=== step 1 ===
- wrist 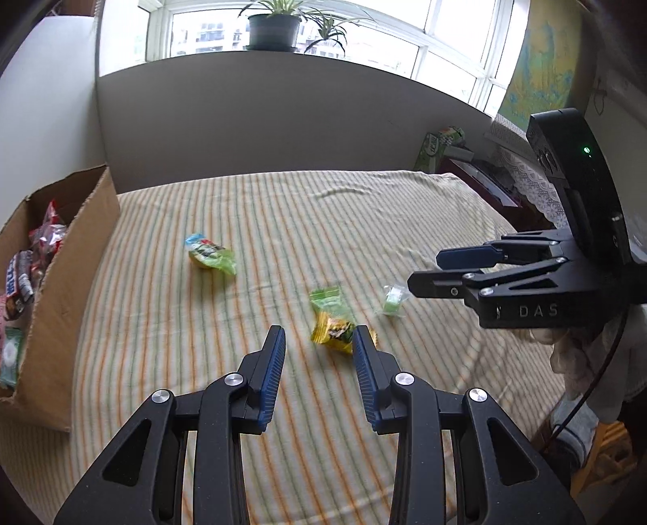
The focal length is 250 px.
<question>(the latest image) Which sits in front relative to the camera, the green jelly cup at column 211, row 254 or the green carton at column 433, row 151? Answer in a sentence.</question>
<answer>Between the green carton at column 433, row 151 and the green jelly cup at column 211, row 254, the nearer to the camera turns out to be the green jelly cup.</answer>
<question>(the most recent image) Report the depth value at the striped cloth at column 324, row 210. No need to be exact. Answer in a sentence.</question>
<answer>From the lens, the striped cloth at column 324, row 210 is about 28 centimeters away.</answer>
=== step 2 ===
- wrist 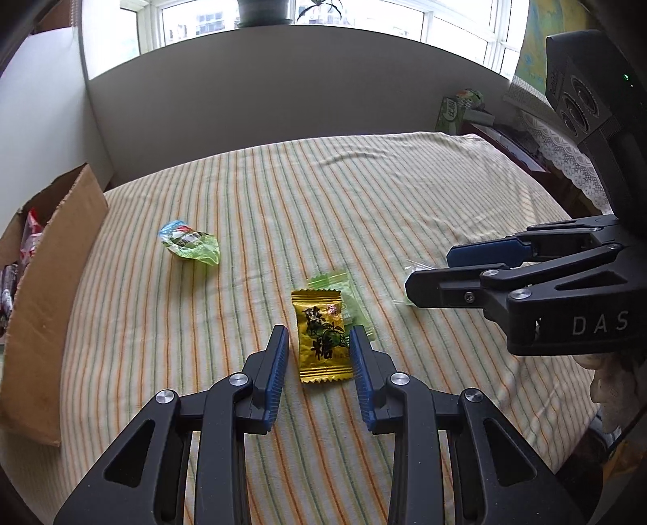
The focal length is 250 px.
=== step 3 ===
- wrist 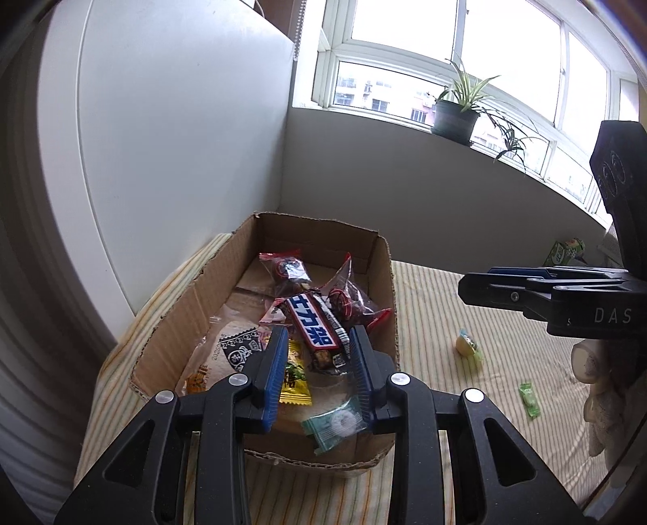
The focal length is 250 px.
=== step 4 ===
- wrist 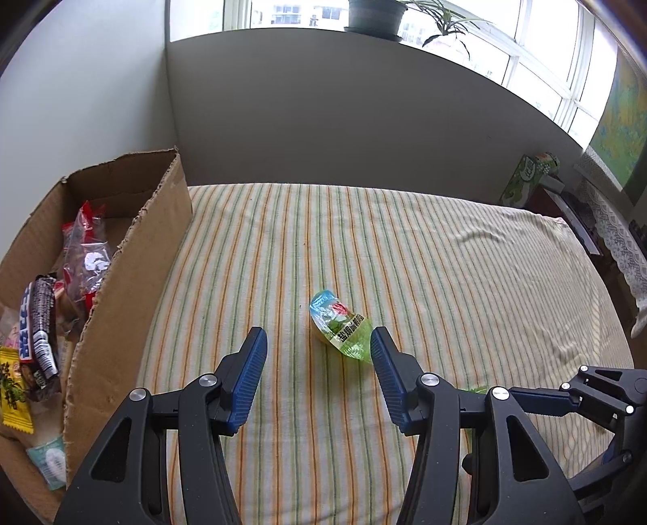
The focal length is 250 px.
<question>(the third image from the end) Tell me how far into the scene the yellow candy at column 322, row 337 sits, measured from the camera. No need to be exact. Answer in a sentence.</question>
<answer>The estimated depth of the yellow candy at column 322, row 337 from the camera is 12 centimeters.</answer>
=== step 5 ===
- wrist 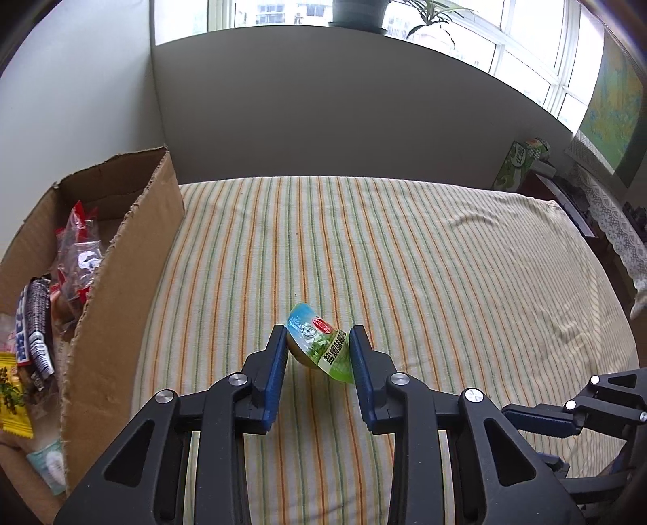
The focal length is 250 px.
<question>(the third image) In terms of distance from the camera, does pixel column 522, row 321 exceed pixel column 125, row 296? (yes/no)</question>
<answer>Yes</answer>
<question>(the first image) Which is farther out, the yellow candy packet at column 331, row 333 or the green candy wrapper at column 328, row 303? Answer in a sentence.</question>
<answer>Out of the yellow candy packet at column 331, row 333 and the green candy wrapper at column 328, row 303, the one further from the camera is the green candy wrapper.</answer>
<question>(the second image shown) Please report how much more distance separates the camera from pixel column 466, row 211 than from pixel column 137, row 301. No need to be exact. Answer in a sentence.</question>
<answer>The distance from the camera to pixel column 466, row 211 exceeds that to pixel column 137, row 301 by 7 centimeters.</answer>
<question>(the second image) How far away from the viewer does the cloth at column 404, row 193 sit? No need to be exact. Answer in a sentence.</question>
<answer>The cloth at column 404, row 193 lies at roughly 22 centimeters from the camera.</answer>
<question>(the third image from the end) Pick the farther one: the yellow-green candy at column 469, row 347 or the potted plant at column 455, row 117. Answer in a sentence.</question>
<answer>In terms of distance to the camera, between the yellow-green candy at column 469, row 347 and the potted plant at column 455, row 117 the larger belongs to the potted plant.</answer>
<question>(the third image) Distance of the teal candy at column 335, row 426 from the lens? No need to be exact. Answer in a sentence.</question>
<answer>Measured from the camera, the teal candy at column 335, row 426 is 13 centimeters away.</answer>
